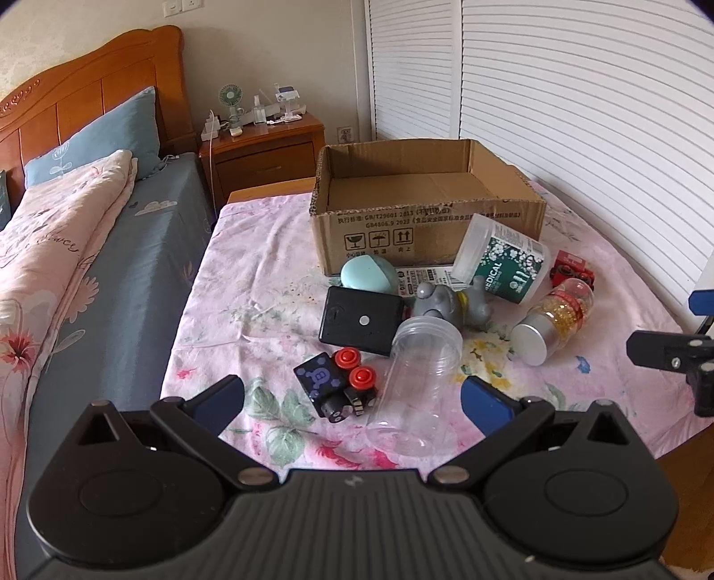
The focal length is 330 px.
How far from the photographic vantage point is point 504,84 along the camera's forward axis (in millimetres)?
606

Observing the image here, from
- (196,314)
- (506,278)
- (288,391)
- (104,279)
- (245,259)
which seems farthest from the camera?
(104,279)

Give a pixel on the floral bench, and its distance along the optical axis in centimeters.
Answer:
[249,285], 36.2 centimeters

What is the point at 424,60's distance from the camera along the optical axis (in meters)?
0.891

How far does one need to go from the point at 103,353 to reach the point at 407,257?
46.7cm

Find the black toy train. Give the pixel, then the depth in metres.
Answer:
[336,386], 0.228 metres

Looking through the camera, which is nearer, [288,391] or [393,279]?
[288,391]

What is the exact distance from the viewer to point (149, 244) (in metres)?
0.635

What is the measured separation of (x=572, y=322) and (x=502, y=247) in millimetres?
92

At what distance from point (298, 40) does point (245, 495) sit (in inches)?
65.49

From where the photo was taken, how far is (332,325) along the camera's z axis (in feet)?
0.941

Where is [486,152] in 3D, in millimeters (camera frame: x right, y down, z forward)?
(201, -223, 443)

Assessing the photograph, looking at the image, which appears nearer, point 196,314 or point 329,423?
point 329,423

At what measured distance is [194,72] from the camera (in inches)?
42.74

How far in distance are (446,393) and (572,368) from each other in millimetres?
123

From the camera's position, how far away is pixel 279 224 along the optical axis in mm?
452

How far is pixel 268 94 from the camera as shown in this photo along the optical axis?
1290 mm

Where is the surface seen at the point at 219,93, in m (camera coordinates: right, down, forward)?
(-0.548, -0.841, 1.089)

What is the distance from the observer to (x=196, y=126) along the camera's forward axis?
4.019ft
